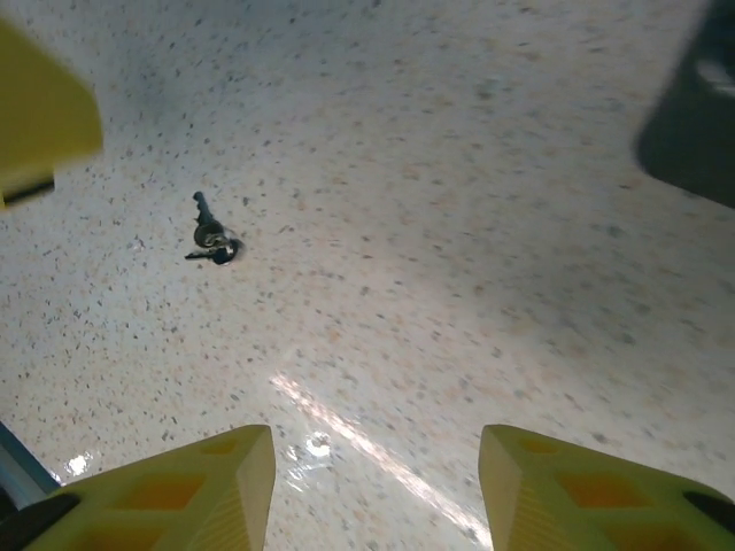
How much distance separates the camera from the point at <187, 196>?
=> 0.223m
Can you tell if the point at <24, 450> is closer to the camera than the key at <210, 235>?
=> no
Am I right that the point at <462, 417> is closer to the camera than the point at <74, 373>, or not?
=> yes
Quick one: depth of the point at <687, 178>?
=> 0.153m
Check: the point at <408, 46> nearer than 0.3m to camera?
=> yes
Looking at this photo, what's the depth of the point at <267, 219>?
=> 0.207m
